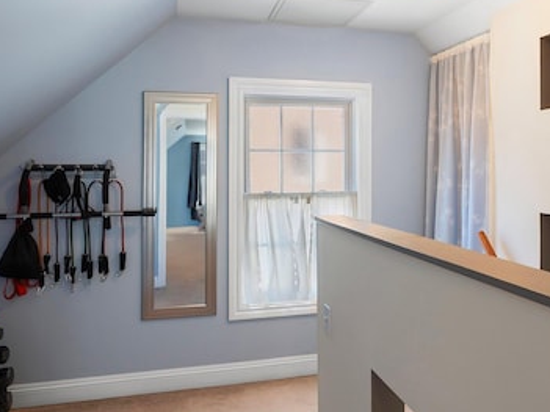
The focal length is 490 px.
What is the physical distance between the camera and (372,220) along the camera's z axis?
3610 millimetres

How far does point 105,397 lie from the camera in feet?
10.6

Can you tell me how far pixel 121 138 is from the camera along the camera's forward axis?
3.19 m

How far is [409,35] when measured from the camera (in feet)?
11.7

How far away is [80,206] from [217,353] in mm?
1321

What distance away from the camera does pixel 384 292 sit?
1588 millimetres

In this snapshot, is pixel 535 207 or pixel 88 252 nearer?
pixel 535 207

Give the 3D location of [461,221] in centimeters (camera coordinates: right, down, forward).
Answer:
(127, 10, 323)

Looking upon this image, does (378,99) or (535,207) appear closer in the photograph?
(535,207)

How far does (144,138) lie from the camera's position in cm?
322

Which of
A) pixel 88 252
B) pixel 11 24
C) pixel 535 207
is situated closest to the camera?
pixel 11 24

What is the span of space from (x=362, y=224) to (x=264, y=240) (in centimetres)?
165

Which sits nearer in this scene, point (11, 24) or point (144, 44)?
point (11, 24)

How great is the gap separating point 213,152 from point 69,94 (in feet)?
3.08

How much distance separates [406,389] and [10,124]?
89.3 inches

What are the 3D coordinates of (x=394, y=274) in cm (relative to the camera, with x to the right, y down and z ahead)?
(37, 21, 150)

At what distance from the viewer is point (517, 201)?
8.38 ft

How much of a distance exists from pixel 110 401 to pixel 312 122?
2297 millimetres

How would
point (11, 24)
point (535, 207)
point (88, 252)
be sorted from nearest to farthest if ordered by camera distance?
point (11, 24)
point (535, 207)
point (88, 252)

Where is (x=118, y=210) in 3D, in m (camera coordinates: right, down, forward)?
(-1.00, 0.03, 3.20)

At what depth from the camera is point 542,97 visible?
2.40 m

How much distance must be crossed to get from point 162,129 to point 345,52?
1.42m

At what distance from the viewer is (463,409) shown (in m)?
1.11
